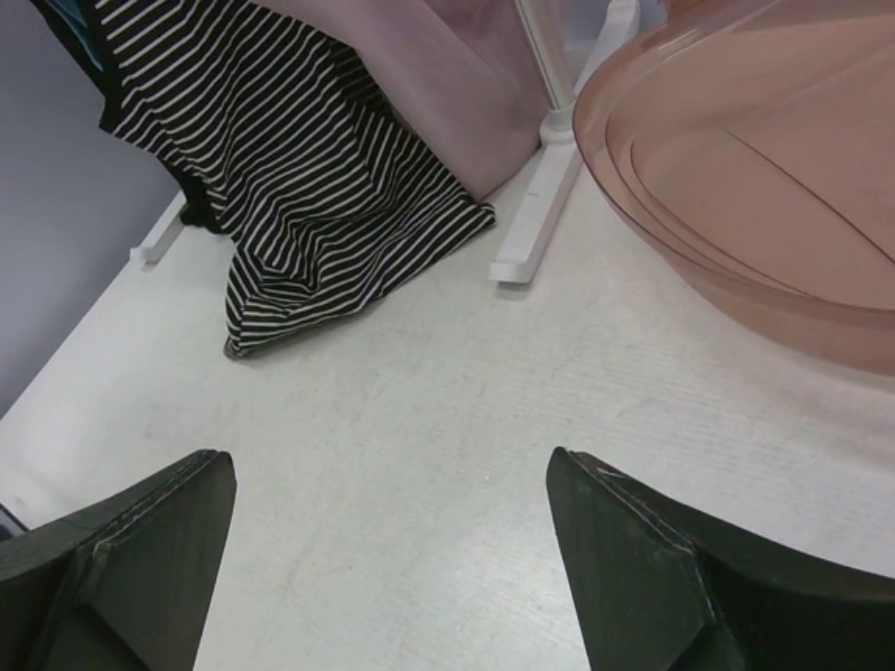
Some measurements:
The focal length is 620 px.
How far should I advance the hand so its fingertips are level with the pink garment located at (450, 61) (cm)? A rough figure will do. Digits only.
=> 42
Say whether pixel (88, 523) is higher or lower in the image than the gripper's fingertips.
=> lower
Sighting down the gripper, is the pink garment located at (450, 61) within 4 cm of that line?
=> no
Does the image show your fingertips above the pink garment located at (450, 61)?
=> no
